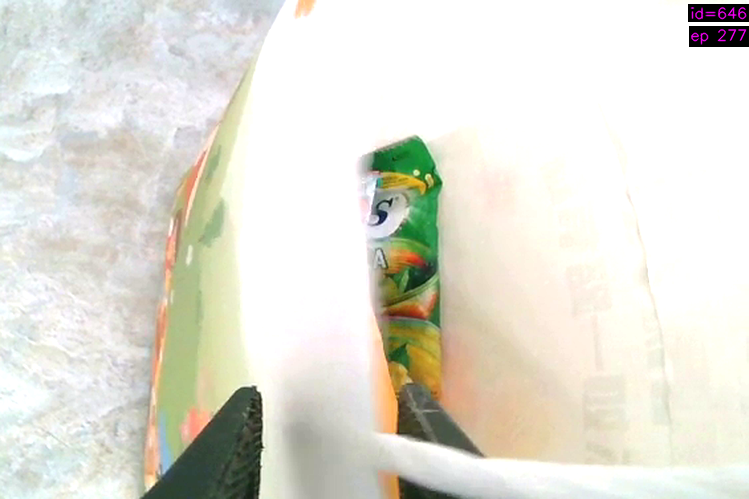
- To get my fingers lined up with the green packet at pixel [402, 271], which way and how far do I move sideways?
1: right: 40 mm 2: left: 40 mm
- 1
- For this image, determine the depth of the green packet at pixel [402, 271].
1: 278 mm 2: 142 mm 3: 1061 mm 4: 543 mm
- 1
